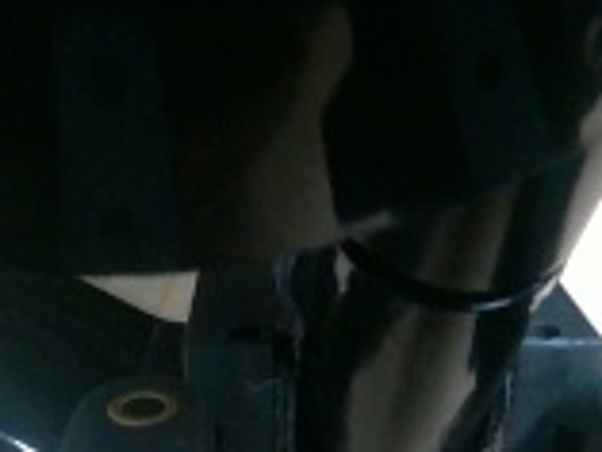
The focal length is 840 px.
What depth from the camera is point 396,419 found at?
75mm

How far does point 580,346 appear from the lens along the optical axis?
79 mm

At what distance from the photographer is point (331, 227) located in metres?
0.048

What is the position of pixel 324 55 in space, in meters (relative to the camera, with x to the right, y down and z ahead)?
(0.001, -0.008, 0.041)

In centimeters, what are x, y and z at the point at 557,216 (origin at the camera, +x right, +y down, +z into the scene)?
(1.8, -0.1, 6.0)

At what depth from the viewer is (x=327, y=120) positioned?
0.142ft

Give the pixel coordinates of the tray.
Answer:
[70, 40]

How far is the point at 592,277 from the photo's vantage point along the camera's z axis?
0.147 m

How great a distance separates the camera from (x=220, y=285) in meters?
0.090

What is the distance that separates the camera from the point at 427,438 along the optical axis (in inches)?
3.03

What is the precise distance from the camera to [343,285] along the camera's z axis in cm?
7.0
